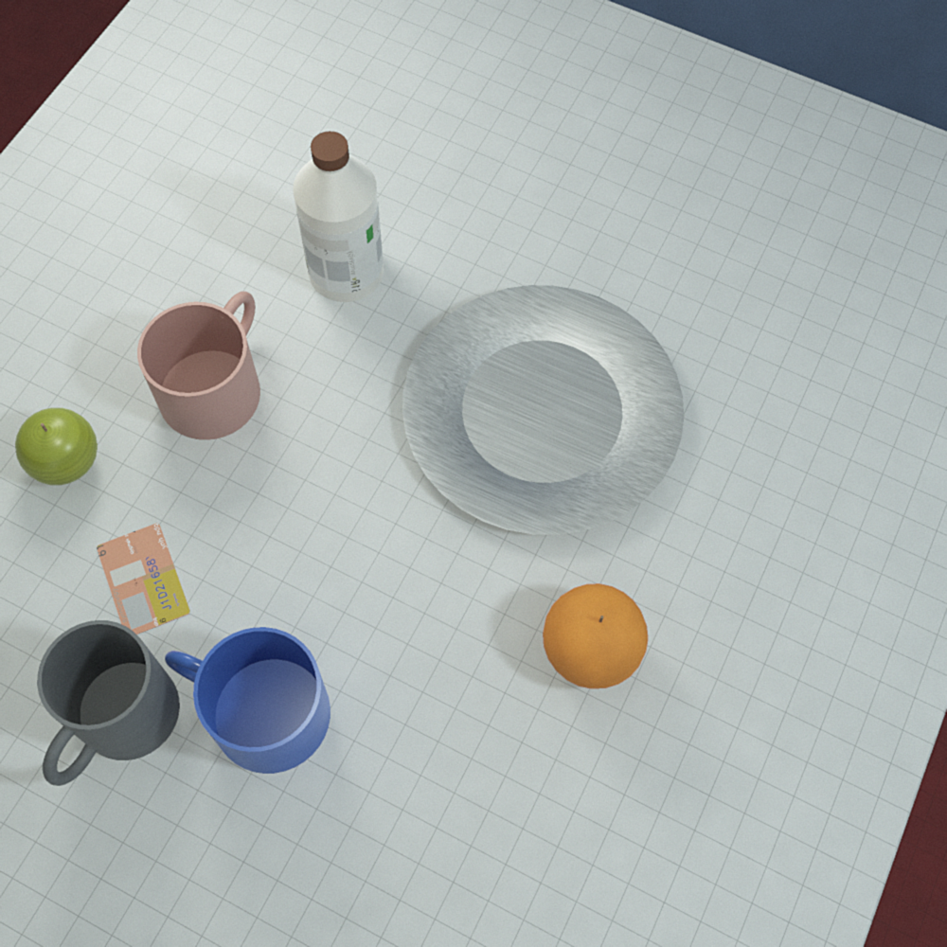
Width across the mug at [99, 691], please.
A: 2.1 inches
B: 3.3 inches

B

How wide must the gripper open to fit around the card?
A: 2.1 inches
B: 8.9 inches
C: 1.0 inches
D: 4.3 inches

A

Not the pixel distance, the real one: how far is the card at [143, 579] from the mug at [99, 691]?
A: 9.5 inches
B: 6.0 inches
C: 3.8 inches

C

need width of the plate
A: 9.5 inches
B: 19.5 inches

A

